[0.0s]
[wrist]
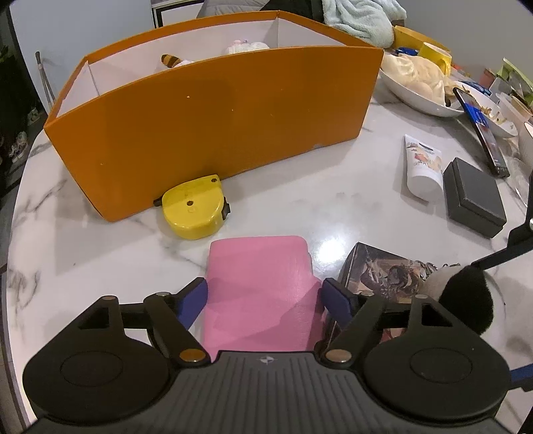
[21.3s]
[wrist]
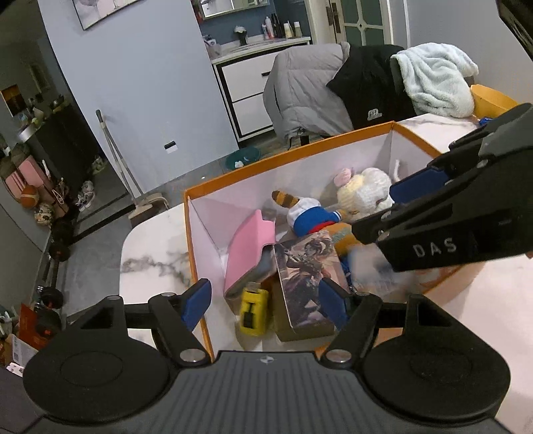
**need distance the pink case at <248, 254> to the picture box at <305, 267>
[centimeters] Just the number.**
7.5

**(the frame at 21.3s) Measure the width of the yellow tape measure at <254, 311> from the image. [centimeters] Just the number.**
2.9

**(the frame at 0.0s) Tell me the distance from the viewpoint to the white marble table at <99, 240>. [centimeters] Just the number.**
19.5

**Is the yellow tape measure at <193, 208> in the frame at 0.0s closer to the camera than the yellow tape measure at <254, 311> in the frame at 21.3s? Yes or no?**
yes

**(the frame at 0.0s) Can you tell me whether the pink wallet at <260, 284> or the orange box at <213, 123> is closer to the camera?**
pink wallet

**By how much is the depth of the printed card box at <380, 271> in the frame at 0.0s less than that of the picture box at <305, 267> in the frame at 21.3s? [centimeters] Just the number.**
6.5

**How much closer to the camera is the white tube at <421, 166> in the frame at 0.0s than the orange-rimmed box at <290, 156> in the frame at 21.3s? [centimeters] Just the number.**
7.4

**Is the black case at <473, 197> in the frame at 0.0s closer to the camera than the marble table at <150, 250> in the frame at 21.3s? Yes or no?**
yes

